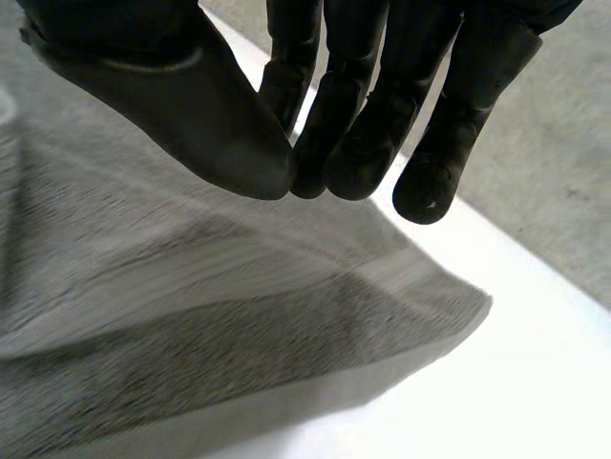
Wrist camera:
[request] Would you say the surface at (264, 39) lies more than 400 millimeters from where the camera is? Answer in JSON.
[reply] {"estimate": true}
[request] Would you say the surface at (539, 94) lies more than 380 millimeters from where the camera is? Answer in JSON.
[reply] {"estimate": true}
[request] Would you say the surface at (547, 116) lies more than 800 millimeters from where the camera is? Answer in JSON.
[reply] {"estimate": false}
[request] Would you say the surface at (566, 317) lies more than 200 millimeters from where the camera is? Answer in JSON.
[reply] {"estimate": true}
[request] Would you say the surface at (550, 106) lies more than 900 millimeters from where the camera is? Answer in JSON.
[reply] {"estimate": false}
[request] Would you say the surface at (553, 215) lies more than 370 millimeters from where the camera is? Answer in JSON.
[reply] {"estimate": true}
